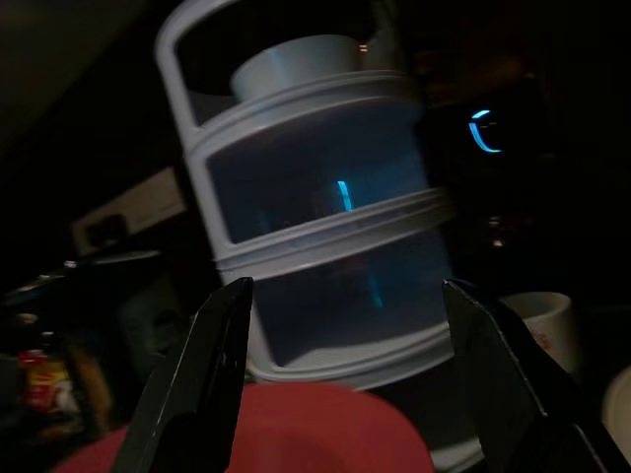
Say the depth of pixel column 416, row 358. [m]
0.316 m from the camera.
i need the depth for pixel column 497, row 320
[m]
Its depth is about 0.082 m.
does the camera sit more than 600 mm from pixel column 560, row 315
no
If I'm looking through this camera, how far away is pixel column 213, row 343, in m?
Close to 0.078 m.
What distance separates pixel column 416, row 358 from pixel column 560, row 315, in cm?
That's roughly 15.8 cm.
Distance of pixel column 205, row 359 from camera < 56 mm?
no
